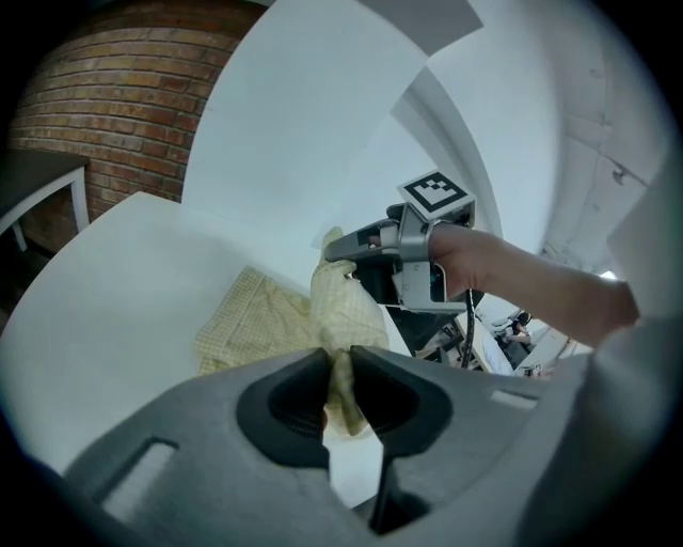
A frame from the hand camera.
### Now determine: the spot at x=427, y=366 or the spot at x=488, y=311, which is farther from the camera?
spot at x=488, y=311

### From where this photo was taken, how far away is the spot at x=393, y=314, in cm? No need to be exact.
105

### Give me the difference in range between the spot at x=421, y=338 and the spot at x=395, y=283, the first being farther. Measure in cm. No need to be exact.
80

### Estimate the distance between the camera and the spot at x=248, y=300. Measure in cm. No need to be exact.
25

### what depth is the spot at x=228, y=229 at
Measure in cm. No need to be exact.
37

